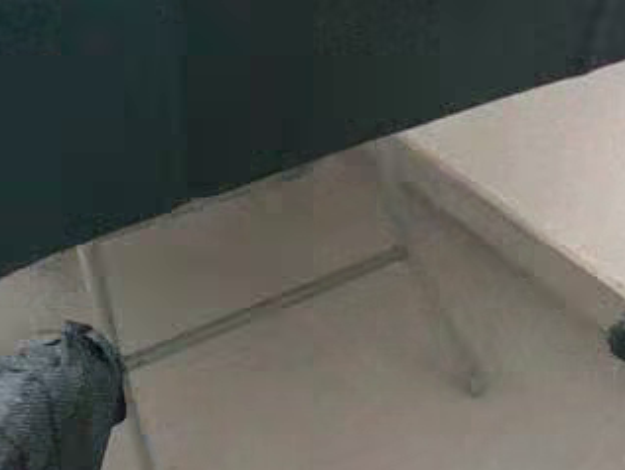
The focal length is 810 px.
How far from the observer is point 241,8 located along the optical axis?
0.974ft

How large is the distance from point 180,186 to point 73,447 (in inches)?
9.40

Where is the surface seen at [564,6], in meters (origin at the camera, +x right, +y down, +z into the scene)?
(0.120, -0.108, 0.381)

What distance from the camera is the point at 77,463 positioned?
0.09 metres

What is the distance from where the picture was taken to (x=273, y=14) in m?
0.30

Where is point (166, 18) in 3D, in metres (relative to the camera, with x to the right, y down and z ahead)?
(-0.051, -0.076, 0.285)

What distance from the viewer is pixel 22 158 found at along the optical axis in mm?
279

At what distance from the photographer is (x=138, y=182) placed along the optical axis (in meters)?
0.31

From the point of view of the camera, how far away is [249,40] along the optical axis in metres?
0.30

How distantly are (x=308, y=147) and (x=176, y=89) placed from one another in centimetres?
6.8

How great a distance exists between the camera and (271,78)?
317 millimetres

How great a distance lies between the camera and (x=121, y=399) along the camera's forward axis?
107mm

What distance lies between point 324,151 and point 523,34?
0.373 feet

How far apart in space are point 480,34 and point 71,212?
195mm

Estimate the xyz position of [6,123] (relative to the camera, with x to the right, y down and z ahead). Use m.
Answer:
(-0.103, -0.037, 0.271)

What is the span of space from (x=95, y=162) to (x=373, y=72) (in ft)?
0.40

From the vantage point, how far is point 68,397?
0.08 metres
